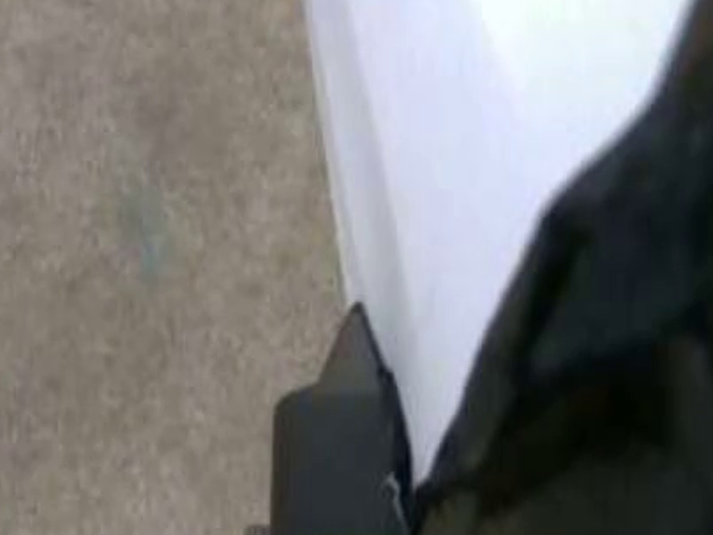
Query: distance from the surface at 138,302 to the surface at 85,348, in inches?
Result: 1 inch
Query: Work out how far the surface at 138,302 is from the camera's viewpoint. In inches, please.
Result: 14 inches
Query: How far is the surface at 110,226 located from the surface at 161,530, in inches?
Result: 4 inches
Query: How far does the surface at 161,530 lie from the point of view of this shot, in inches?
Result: 13 inches
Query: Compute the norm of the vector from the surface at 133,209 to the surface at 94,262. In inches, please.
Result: 1 inch
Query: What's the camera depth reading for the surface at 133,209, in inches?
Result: 14 inches
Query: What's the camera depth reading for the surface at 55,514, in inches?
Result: 13 inches
